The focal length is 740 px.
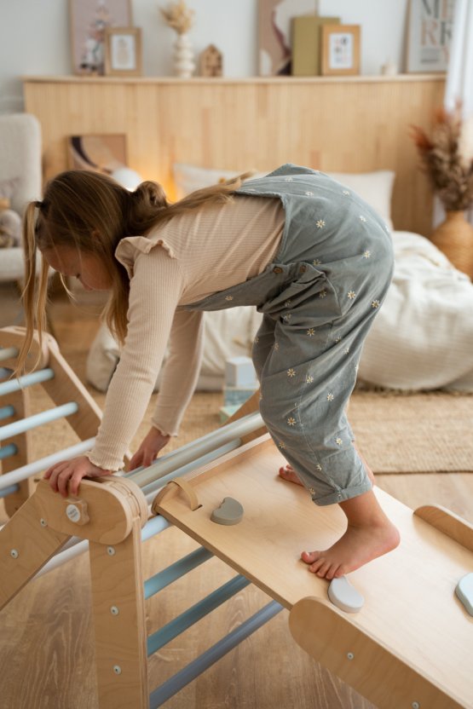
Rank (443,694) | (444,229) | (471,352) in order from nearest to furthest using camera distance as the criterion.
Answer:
(443,694)
(471,352)
(444,229)

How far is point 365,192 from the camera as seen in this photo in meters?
3.75

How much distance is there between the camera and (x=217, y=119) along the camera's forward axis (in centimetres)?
389

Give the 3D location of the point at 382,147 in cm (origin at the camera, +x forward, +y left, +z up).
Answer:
(396, -78, 111)

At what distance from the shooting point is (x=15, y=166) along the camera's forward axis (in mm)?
3527

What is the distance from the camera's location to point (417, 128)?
12.3 feet

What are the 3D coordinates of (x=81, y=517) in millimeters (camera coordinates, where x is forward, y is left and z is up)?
(1050, 221, -232)

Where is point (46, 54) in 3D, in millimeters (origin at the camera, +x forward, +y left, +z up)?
(3795, 977, 1544)

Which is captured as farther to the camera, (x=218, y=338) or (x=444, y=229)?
(x=444, y=229)

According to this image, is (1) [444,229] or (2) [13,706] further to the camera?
(1) [444,229]

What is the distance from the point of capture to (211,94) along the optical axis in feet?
12.6

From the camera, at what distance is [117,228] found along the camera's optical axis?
1153 mm

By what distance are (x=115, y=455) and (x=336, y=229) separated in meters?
0.49

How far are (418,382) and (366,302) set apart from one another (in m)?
1.54

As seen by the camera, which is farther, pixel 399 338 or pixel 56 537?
pixel 399 338

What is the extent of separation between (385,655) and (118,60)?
3.46m

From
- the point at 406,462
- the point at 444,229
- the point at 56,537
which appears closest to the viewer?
the point at 56,537

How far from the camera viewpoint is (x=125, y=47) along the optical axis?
3754 millimetres

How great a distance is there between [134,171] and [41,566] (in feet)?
9.30

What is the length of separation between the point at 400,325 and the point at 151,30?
2.20 meters

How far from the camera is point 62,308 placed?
3910mm

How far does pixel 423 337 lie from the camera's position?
2.62 meters

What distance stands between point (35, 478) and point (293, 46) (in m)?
2.72
